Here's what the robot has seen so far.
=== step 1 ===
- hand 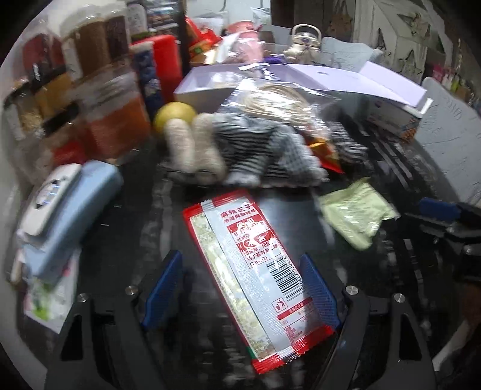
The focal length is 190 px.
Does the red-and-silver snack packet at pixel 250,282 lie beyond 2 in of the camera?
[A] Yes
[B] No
A
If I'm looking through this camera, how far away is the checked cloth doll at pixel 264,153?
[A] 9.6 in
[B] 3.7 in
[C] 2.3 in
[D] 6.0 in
D
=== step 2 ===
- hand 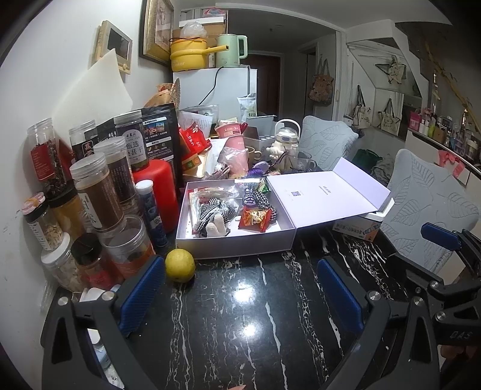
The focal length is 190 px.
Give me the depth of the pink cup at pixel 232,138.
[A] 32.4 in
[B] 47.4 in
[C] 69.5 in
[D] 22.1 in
D
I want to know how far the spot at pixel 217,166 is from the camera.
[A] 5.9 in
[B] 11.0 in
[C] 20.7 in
C
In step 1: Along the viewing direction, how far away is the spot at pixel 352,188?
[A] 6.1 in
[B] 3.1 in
A
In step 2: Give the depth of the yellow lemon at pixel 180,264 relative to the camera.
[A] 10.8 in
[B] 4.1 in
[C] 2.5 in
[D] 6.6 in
A
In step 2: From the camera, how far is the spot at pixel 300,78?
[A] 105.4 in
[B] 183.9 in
A
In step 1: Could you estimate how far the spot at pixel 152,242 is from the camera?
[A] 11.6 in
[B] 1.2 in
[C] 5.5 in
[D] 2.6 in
C
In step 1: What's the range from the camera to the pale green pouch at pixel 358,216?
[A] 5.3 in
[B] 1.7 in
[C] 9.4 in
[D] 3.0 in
A
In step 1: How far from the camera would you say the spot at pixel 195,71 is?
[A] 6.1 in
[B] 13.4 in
B
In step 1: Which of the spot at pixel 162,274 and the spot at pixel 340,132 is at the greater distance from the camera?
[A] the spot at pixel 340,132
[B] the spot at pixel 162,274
A
